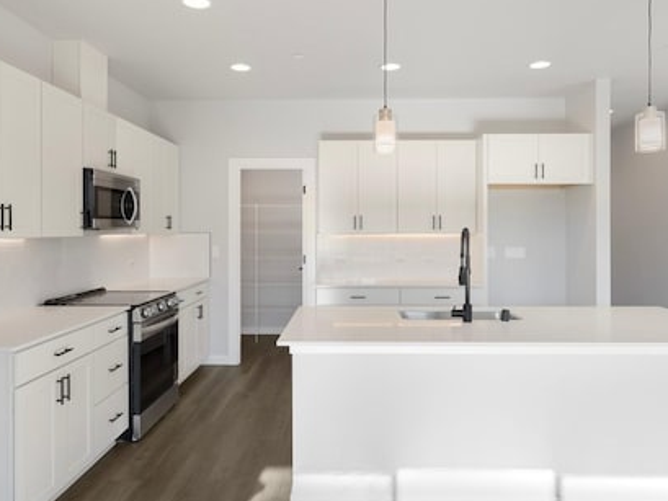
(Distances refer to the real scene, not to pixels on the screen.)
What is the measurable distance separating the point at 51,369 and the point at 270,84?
3.40m

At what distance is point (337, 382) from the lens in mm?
3004

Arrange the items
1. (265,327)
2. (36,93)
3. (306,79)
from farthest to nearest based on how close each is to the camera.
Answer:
1. (265,327)
2. (306,79)
3. (36,93)

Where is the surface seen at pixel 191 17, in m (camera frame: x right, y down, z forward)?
(-0.86, -1.40, 3.91)

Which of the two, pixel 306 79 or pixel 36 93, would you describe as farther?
pixel 306 79

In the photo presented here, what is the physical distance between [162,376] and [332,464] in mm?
1955

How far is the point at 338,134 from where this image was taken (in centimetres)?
627

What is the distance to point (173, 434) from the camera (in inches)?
164

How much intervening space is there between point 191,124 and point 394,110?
6.58 feet

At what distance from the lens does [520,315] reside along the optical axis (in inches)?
140

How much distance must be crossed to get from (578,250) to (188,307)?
3.61 metres

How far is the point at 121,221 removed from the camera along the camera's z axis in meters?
4.53

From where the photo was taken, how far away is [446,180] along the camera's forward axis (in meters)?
5.94

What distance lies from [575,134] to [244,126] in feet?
10.2

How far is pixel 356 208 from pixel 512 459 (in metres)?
3.40

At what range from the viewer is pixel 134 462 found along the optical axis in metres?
3.65

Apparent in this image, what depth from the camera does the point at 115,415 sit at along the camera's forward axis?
12.4ft

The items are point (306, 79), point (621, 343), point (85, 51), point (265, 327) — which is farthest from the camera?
point (265, 327)

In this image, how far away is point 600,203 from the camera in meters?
5.48

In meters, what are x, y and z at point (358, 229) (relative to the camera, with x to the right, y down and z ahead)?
(0.23, -0.20, 5.98)

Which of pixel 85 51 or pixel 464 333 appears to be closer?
pixel 464 333

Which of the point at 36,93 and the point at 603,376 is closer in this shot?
the point at 603,376

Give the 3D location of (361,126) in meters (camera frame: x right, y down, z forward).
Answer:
(0.27, -1.21, 6.26)
